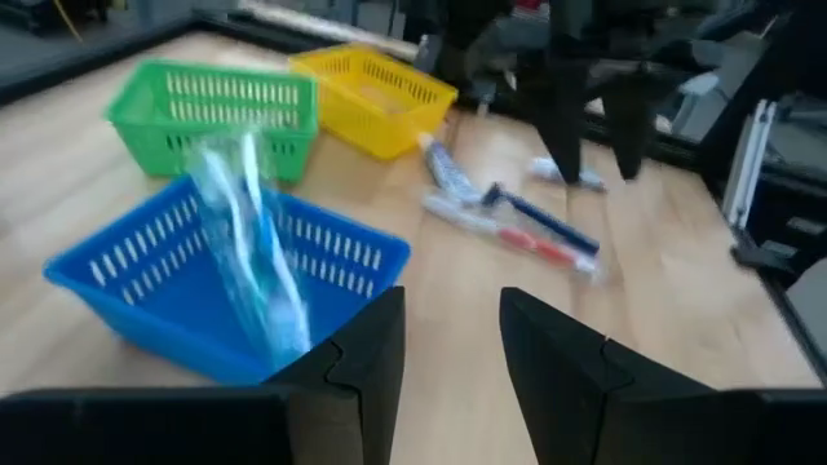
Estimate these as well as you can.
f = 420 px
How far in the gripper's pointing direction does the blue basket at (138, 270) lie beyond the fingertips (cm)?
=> 12.5 centimeters.
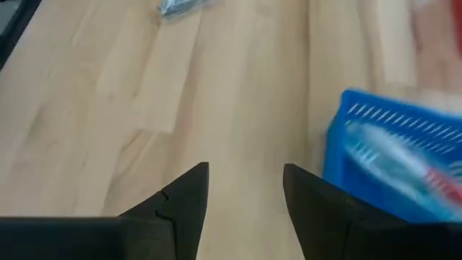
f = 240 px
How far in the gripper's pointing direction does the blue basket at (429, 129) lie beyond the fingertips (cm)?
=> 10.7 centimeters.
